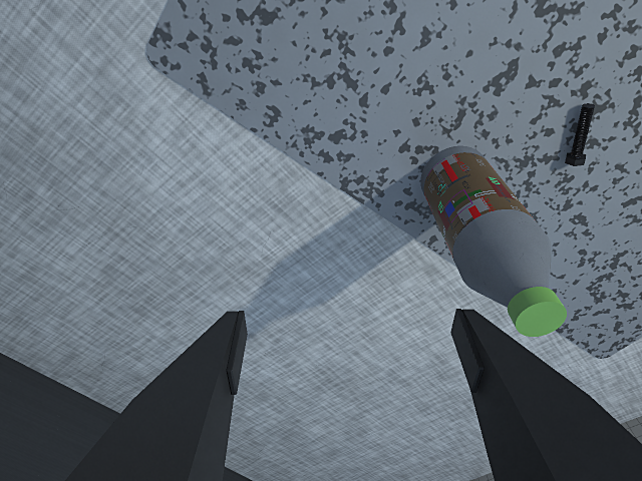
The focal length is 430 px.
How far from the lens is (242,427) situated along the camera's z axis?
2.125 feet

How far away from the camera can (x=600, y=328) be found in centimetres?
54.0

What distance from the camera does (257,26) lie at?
33.2 centimetres

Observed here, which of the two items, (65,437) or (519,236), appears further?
(65,437)

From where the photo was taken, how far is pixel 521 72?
1.171 feet

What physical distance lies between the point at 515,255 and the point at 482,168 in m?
0.104

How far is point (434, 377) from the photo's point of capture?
1.936 ft

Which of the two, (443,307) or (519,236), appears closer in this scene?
(519,236)

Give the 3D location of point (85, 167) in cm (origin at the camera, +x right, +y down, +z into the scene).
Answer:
(-21.7, -6.7, 39.7)

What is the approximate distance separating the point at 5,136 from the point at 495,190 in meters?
0.415

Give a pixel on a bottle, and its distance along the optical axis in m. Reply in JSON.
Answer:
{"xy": [493, 238], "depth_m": 0.286}

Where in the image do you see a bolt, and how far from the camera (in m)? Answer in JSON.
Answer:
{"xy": [581, 136], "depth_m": 0.379}

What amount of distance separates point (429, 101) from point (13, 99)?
0.351m

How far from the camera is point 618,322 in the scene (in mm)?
534

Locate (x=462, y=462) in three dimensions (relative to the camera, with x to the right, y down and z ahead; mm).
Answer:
(239, 374, 725)

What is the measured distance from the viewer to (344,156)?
15.60 inches

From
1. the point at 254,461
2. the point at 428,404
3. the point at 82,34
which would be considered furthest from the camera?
the point at 254,461

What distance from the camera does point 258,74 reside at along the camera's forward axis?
1.156 ft

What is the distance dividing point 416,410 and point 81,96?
57.4 centimetres
